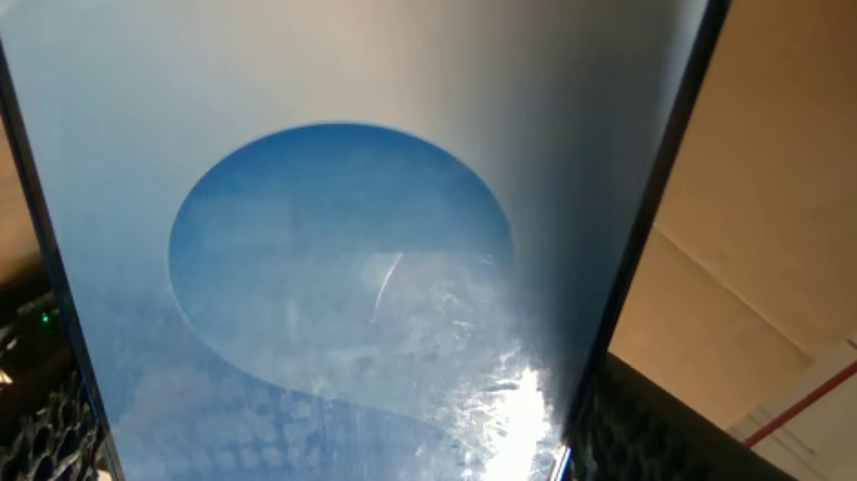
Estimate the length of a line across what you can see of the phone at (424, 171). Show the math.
True size ≈ 7.5 cm
Endpoints: (20, 171), (668, 171)
Apparent size = 668 - 20 = 648 px
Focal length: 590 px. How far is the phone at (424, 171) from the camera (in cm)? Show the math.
Distance = focal length * true size / apparent size = 590 * 7.5 / 648 = 6.8 cm
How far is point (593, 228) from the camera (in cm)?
7.2
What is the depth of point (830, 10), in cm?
72.8
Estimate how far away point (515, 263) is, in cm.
7.5
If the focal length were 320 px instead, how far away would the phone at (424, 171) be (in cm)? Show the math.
Distance = focal length * true size / apparent size = 320 * 7.5 / 648 = 3.7 cm
